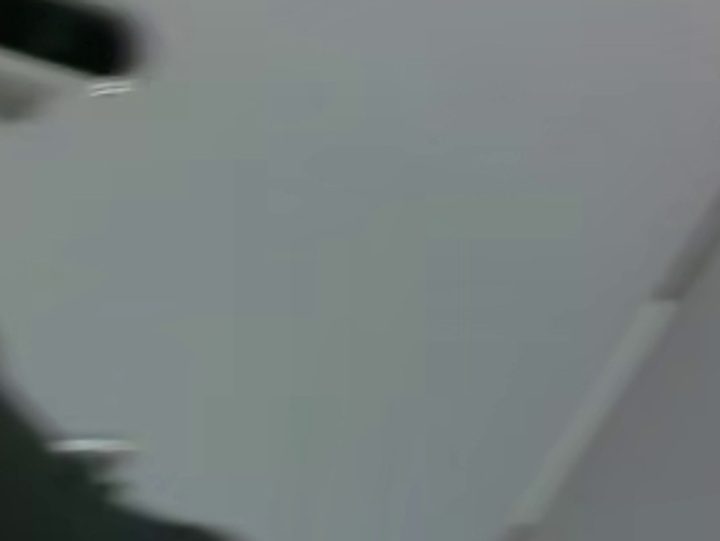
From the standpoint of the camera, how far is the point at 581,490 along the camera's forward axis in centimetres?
92.2

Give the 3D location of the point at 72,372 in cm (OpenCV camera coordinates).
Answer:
(-16.2, 5.7, 82.9)

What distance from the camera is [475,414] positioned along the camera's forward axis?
3.058 ft

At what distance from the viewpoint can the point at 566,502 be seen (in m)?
0.927

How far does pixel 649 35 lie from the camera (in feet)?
3.015

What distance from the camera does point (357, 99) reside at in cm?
85.7

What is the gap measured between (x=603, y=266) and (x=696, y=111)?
110 mm

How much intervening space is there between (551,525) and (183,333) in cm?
26.4

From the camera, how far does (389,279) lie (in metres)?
0.890

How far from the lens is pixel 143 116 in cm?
81.2

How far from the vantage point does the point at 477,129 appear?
35.01 inches

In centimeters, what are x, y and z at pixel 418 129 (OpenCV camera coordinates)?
(3.4, -8.2, 87.5)

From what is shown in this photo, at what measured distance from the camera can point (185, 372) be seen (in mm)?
854

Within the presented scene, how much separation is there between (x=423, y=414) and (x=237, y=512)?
0.430 feet

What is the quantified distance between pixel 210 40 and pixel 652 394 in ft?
1.128

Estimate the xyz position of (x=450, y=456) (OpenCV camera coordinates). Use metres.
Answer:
(0.057, 0.117, 0.932)

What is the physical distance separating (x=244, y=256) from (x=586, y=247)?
0.730 ft

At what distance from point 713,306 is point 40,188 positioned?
41.0 centimetres
